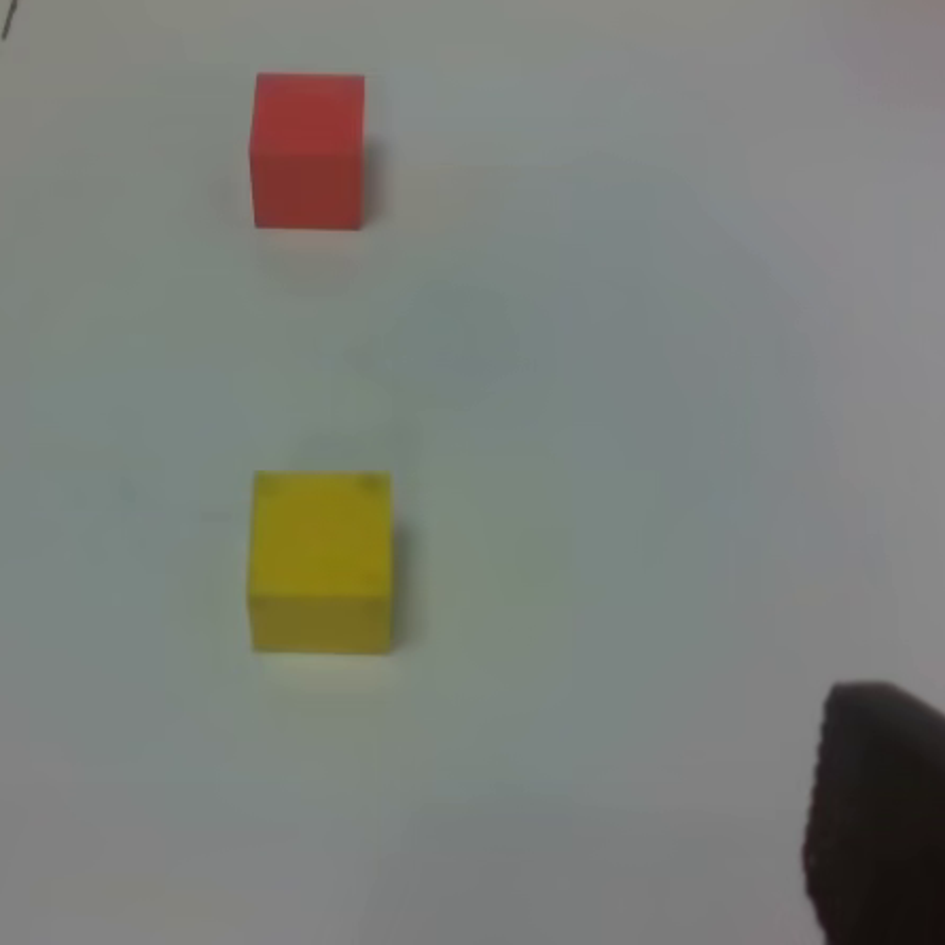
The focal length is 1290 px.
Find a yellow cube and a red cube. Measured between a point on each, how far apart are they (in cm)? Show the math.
Yellow cube: pixel (321, 560), depth ≈ 35.3 cm
Red cube: pixel (306, 151), depth ≈ 44.7 cm
Offset in the image plane ≈ 13.3 cm
Depth offset = 44.7 − 35.3 = 9.4 cm
Total distance = √(offset in the image plane² + depth offset²) = √(13.3² + 9.4²) = 16.3 cm
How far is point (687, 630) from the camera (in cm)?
38.2
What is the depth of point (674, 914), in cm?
33.5
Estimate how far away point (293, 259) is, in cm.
47.3
